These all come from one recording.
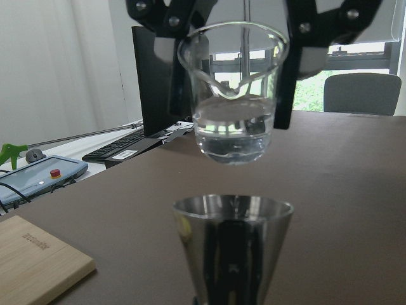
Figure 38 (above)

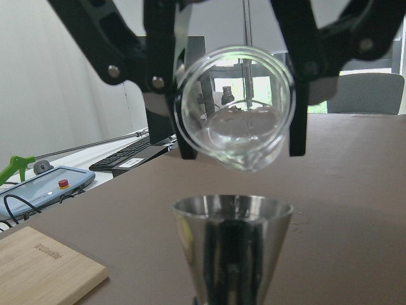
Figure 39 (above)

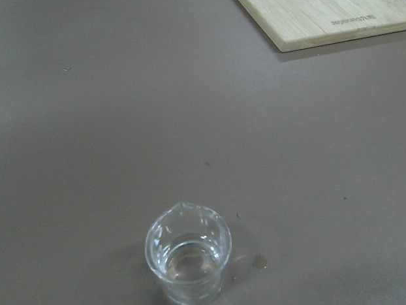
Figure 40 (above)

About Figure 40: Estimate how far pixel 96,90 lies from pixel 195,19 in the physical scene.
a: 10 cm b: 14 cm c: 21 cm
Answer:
c
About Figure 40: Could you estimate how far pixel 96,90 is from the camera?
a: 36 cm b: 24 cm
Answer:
a
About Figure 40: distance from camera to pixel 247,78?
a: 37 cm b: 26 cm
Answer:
a
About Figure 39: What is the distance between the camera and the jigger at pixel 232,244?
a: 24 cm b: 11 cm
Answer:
b
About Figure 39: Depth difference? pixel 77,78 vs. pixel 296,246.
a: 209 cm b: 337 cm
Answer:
a
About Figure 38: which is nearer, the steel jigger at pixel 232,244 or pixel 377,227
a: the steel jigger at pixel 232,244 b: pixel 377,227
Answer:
a
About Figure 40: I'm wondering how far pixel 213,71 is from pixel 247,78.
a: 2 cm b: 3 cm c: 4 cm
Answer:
c
